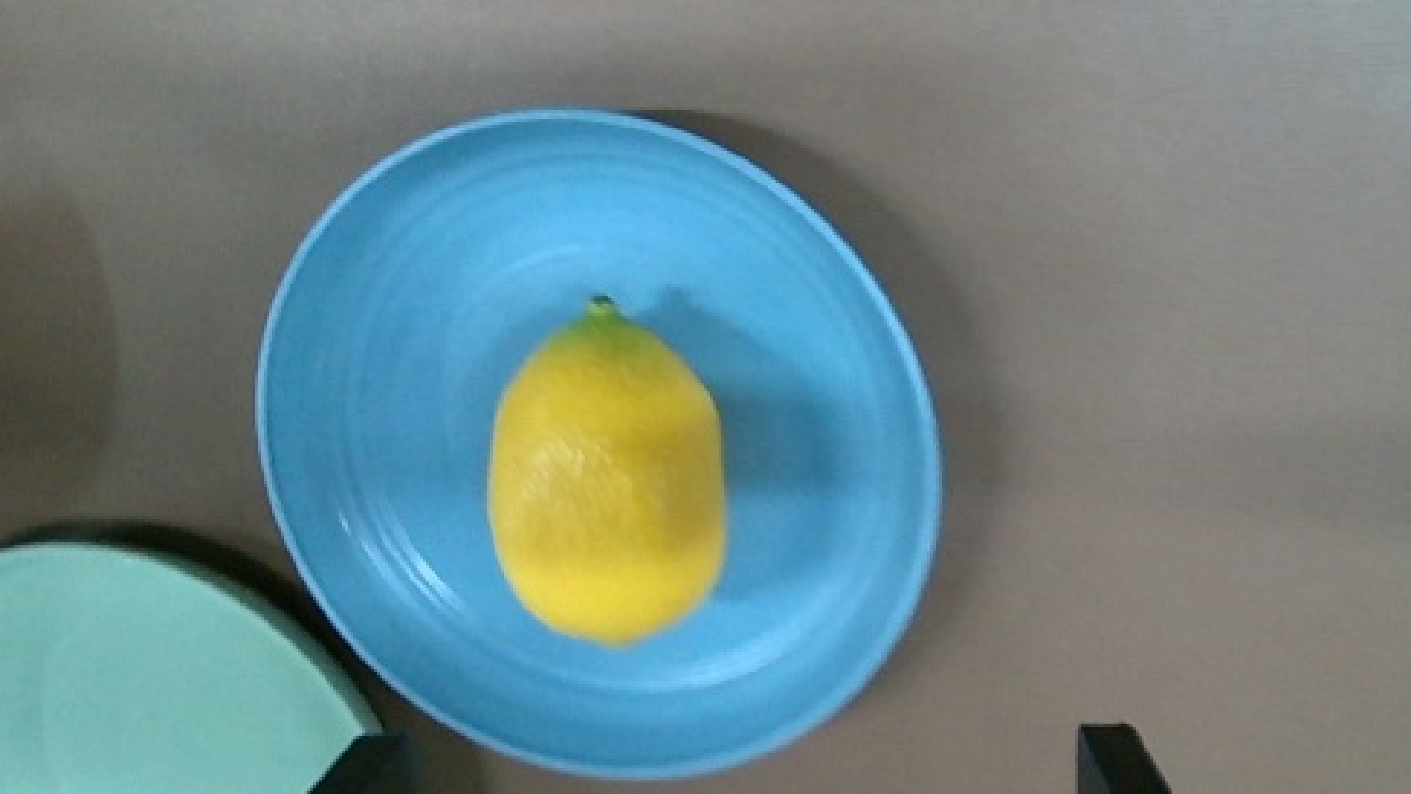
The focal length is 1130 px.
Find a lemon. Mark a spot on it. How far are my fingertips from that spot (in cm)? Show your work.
Where the fingertips would meet: pixel (750, 743), depth ≈ 16.4 cm
Lemon: pixel (606, 476), depth ≈ 27.2 cm
Forward = object depth - fingertip depth = 27.2 - 16.4 = 10.8 cm
Right of the fingertips ≈ -4.2 cm
Down from the fingertips ≈ -2.5 cm
Distance = sqrt(forward^2 + right^2 + down^2) = sqrt(10.8^2 + (-4.2)^2 + (-2.5)^2) = 11.9 cm
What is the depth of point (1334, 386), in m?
0.299
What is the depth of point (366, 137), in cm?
32.3
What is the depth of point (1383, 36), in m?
0.275
